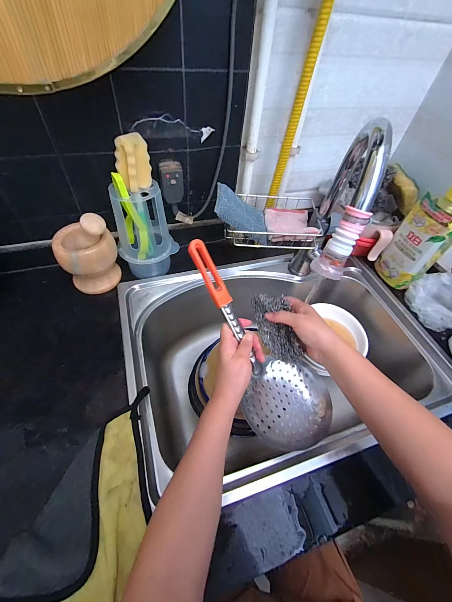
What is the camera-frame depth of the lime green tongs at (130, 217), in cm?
48.2
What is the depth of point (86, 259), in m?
0.47
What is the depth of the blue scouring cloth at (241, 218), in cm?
48.2
